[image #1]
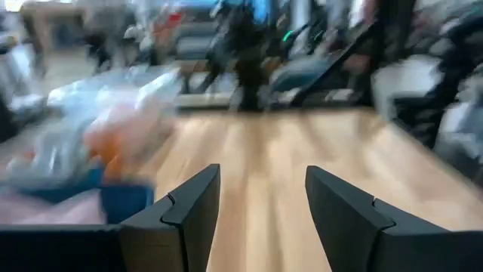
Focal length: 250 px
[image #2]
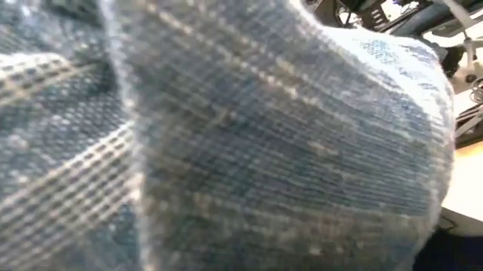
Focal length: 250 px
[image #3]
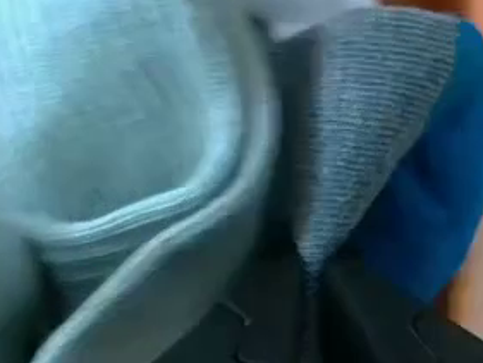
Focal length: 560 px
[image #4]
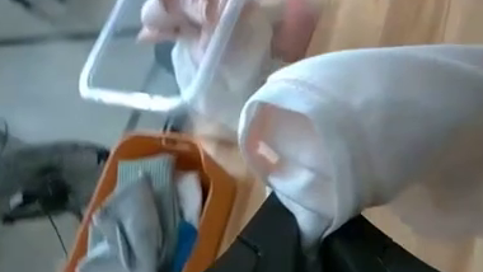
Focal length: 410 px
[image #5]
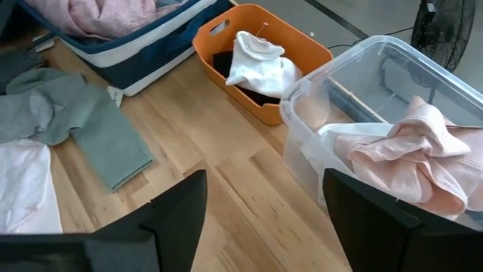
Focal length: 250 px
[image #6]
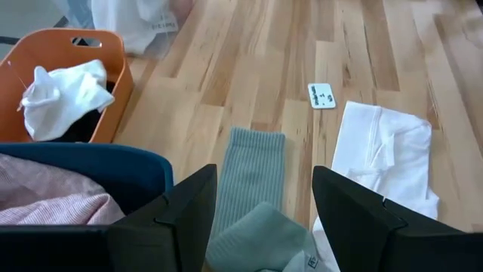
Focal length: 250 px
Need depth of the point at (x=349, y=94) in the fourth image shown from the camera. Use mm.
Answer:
88 mm
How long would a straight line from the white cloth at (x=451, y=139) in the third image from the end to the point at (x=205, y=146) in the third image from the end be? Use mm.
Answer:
431 mm
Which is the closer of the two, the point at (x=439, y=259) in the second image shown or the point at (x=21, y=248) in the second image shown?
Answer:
the point at (x=21, y=248) in the second image shown
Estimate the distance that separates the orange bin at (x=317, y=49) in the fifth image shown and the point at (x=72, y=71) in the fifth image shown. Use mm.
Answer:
443 mm
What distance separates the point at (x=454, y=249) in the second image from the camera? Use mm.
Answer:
55 mm
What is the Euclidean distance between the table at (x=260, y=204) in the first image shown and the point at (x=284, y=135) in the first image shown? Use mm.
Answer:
247 mm
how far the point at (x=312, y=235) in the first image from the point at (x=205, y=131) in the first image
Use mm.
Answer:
397 mm
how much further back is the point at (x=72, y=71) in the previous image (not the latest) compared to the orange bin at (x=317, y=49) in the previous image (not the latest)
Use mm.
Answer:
64 mm
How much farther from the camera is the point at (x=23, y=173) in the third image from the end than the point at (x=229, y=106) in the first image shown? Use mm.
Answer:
714 mm
